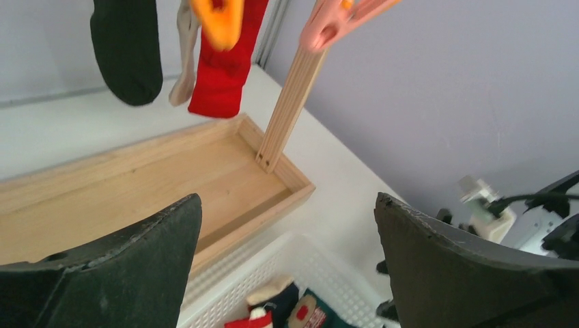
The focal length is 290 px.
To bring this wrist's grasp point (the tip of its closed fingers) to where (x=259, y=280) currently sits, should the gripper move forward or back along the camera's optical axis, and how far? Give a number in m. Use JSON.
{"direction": "forward", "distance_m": 0.280}

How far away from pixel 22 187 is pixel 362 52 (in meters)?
0.730

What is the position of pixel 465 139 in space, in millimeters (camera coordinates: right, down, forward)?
(406, -59, 678)

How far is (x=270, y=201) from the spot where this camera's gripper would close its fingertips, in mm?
443

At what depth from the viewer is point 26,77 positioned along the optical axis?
524mm

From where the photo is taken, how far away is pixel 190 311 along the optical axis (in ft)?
1.040

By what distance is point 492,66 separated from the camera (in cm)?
59.8

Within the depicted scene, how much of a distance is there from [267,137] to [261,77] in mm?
367

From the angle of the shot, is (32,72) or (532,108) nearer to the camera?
(32,72)

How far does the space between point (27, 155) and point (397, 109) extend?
2.505 feet

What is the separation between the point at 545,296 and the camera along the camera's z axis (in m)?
0.051

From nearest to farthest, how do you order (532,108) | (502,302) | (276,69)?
(502,302) → (532,108) → (276,69)

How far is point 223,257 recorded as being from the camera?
47.2 cm

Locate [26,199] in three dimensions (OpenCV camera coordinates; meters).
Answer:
(-0.369, 0.047, 0.406)

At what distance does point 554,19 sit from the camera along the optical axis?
20.55 inches

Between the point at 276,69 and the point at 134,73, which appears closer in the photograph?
the point at 134,73

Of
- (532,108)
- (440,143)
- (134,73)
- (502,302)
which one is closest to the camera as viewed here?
(502,302)

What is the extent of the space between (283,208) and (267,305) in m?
0.171

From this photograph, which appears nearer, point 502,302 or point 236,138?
point 502,302

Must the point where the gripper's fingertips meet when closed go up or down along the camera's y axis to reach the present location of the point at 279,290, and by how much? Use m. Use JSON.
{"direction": "down", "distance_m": 0.163}

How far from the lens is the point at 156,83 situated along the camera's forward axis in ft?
1.394

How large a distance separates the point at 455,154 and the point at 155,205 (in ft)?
2.182

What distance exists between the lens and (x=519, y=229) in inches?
19.50

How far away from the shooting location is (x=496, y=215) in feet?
0.949

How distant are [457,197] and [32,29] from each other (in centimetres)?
93.8

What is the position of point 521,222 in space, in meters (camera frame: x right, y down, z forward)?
(0.401, 0.099, 0.503)

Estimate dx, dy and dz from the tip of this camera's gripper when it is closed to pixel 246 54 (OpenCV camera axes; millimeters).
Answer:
(-59, -170, 252)
